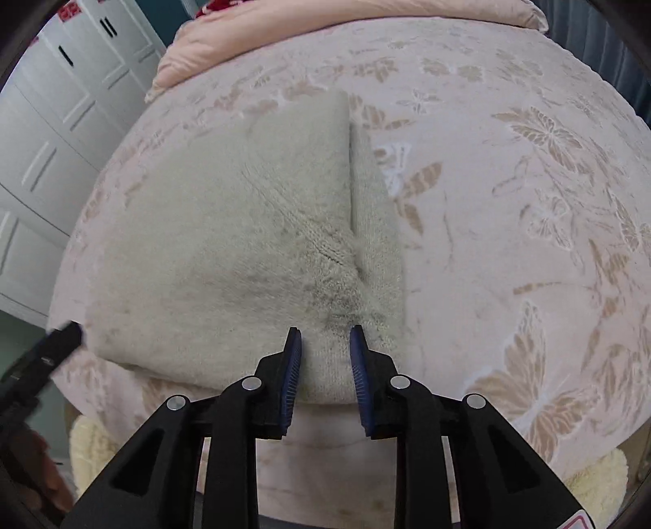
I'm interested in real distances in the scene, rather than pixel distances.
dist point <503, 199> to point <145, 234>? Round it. 31 centimetres
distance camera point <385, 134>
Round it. 23 centimetres
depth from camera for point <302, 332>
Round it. 12 centimetres
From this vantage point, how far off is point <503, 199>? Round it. 17 centimetres
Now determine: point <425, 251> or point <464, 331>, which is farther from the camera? point <425, 251>
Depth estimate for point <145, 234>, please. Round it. 17 centimetres
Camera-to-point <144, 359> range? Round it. 13 centimetres
